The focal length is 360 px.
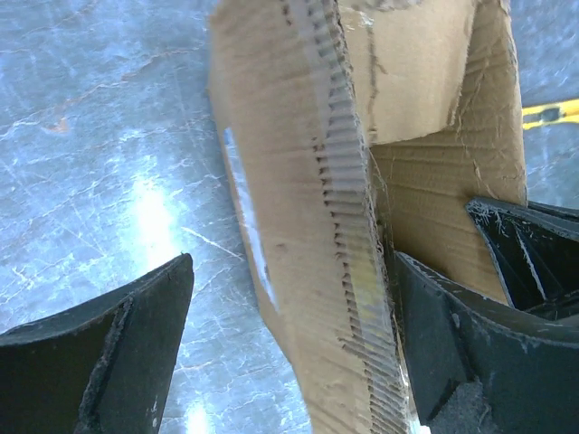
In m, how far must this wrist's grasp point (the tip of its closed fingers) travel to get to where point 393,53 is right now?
0.118

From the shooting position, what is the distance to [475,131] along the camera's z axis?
0.756 ft

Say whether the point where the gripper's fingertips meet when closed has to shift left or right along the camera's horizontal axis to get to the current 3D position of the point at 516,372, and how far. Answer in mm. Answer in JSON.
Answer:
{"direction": "right", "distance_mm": 43}

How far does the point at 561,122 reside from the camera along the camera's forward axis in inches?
16.37

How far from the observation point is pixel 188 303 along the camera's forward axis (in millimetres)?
145

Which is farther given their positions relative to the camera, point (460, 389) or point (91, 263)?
point (91, 263)

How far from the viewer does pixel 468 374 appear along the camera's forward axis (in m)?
0.083

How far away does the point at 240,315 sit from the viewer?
373 millimetres

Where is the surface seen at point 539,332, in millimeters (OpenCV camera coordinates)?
(49, 23, 70)

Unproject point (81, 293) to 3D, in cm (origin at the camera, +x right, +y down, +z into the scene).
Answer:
(-20.2, 7.2, 33.3)

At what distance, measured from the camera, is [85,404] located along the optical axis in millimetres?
73

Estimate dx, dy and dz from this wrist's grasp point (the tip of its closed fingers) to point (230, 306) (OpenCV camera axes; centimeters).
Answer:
(-6.5, 7.3, 22.0)

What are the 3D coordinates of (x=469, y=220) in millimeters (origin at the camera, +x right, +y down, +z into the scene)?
(126, 2, 255)

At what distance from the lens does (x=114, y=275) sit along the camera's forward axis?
0.337 metres

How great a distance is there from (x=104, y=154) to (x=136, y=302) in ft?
0.869

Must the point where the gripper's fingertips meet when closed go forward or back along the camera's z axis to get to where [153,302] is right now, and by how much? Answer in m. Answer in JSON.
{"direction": "back", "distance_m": 0.042}

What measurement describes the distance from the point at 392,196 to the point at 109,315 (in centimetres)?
30.1

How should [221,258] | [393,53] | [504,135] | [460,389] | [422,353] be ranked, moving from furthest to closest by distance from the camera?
1. [221,258]
2. [504,135]
3. [393,53]
4. [422,353]
5. [460,389]

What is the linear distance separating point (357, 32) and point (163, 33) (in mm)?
211

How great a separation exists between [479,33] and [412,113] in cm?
5.9

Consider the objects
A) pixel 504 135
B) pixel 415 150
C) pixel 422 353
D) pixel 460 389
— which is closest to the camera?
pixel 460 389

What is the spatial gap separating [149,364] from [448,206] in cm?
24.0

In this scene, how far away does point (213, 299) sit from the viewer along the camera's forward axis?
0.364 meters

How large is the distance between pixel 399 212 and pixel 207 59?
228 mm

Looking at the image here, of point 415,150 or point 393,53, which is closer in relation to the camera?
point 393,53

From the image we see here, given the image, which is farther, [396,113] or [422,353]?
[396,113]

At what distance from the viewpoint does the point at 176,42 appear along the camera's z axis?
309 millimetres
